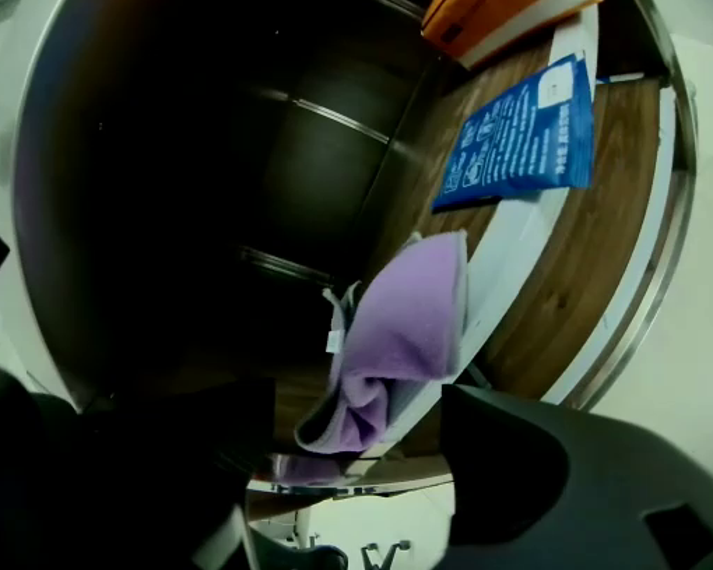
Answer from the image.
- point [357, 101] compared to the blue packet, nearer: blue packet
- camera-to-point [508, 354] distance (centimeters): 33.2
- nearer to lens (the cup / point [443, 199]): No cup in view
